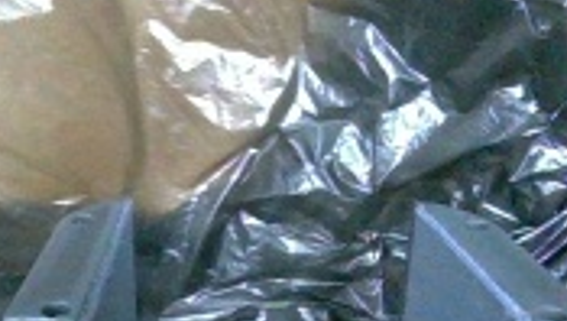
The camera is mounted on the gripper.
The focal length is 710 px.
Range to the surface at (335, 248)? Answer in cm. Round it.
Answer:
11
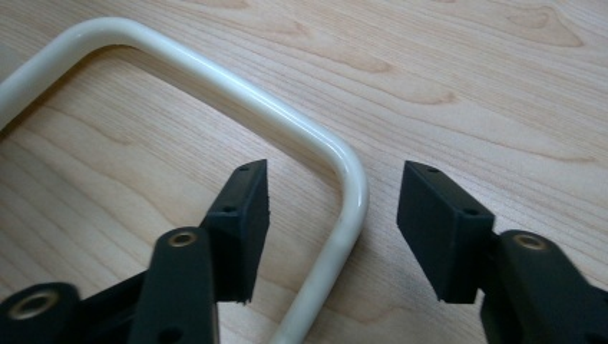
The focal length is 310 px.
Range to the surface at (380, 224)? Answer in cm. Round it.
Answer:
13
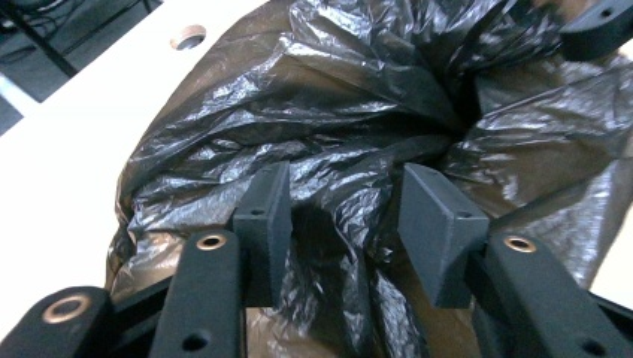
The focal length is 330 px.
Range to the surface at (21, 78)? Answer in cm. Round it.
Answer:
139
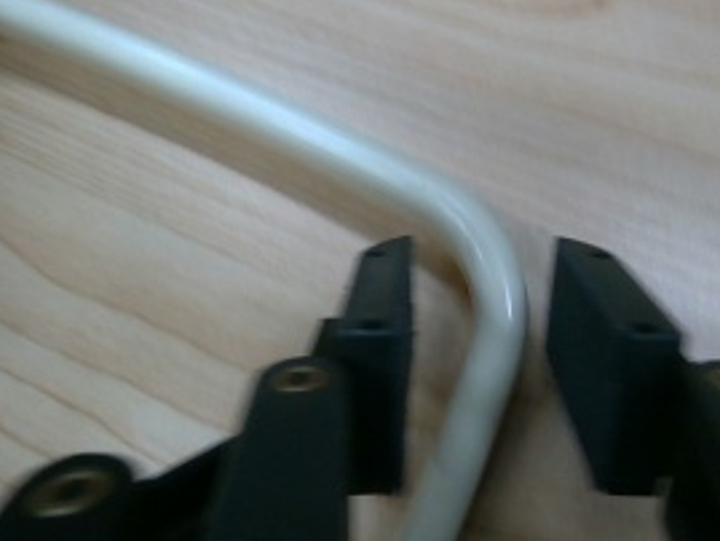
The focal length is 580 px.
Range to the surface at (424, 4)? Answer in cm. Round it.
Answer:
14
